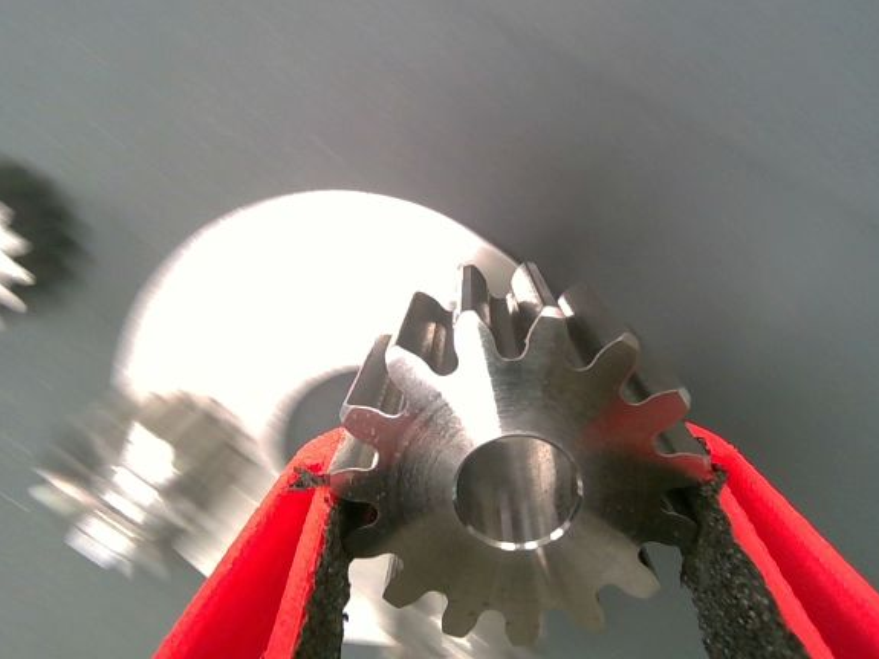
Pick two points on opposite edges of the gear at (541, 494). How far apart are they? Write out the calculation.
Actual size ≈ 5.1 cm
Edge pixels: (374, 344), (650, 593)
Size in pixels = √((650 − 374)² + (593 − 344)²) = 372 px
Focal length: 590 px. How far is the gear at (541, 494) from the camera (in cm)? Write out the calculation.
Depth = focal length × actual size ÷ size in pixels = 590 × 5.1 ÷ 372 = 8.1 cm
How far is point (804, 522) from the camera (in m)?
0.069
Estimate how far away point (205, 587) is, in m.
0.062
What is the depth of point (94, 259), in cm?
16.6
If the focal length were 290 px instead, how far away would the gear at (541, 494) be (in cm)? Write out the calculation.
Depth = focal length × actual size ÷ size in pixels = 290 × 5.1 ÷ 372 = 4.0 cm
